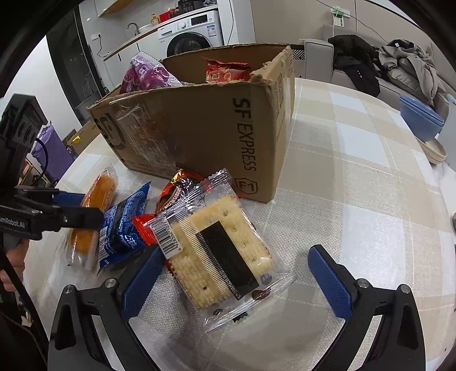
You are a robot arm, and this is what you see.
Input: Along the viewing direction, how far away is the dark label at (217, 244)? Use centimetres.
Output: 9.8
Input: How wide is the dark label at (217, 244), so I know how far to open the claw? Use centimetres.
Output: 1.6
